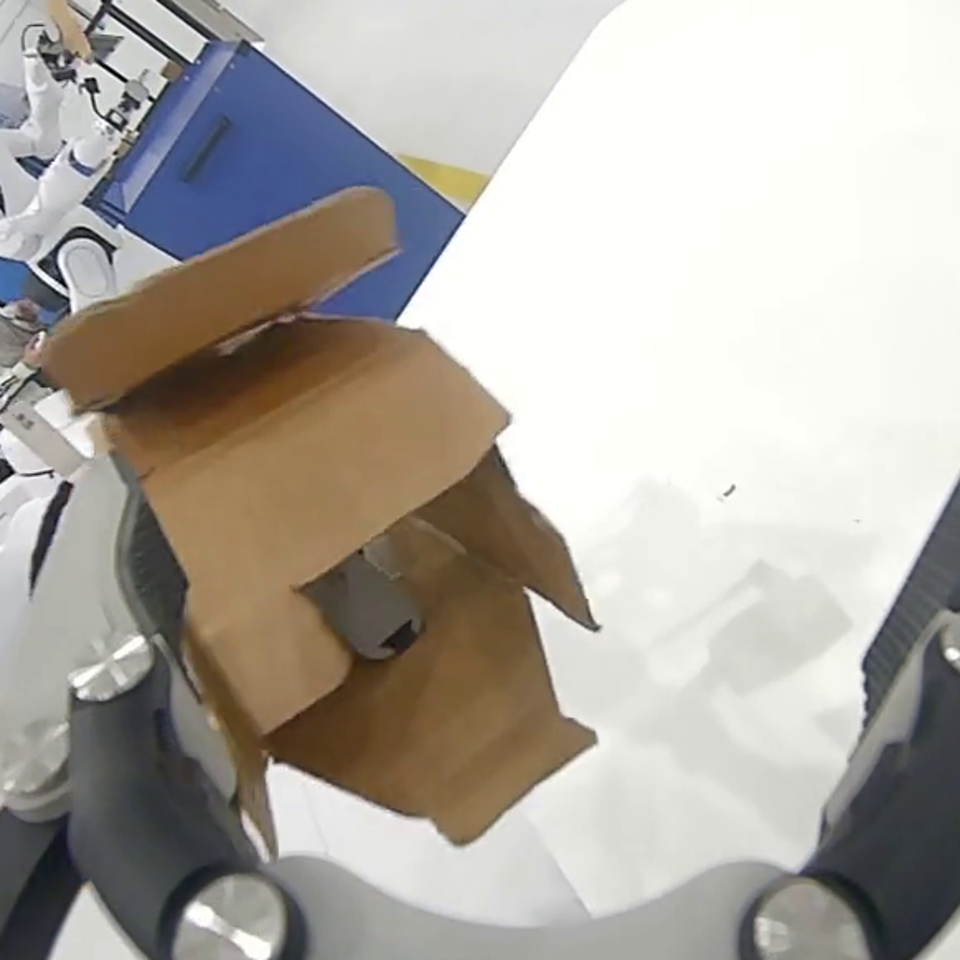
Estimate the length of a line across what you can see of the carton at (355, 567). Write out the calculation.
Physical span ≈ 14.7 cm
Edges: (215, 250), (475, 837)
Span in pixels = √((475 − 215)² + (837 − 250)²) = 642 px
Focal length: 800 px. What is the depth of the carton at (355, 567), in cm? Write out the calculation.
Distance = focal length × physical span ÷ span in pixels = 800 × 14.7 ÷ 642 = 18.3 cm
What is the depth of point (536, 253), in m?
0.688
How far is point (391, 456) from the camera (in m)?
0.167
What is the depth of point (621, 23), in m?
0.787
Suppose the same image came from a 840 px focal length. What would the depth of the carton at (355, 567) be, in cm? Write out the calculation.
Distance = focal length × physical span ÷ span in pixels = 840 × 14.7 ÷ 642 = 19.2 cm
